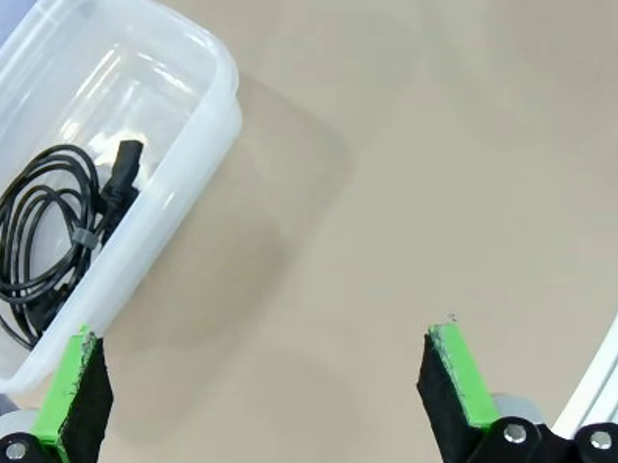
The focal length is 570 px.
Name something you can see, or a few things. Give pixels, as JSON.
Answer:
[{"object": "clear plastic bin", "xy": [206, 63]}]

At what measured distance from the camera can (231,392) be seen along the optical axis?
1.536ft

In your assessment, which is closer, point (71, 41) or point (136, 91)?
point (71, 41)

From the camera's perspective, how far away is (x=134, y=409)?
47.8cm

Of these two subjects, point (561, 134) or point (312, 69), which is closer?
point (561, 134)

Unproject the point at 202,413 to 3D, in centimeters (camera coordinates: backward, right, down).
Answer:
(-46.9, -9.1, 16.0)

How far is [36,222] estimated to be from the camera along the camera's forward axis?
1.620 ft

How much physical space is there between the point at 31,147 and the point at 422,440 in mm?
451

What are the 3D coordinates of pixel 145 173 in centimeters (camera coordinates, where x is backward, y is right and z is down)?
(-50.6, -15.0, -5.3)

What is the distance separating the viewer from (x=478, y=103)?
0.474 meters

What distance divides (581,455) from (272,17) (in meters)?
0.502

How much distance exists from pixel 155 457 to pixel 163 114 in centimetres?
31.8

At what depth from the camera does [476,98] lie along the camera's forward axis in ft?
1.558

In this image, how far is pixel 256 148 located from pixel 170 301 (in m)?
0.156

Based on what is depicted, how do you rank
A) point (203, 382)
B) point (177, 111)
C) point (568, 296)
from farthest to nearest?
point (177, 111), point (203, 382), point (568, 296)

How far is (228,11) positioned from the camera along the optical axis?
20.76 inches

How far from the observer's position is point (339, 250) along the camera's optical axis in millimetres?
474

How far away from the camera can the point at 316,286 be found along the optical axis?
1.548 ft
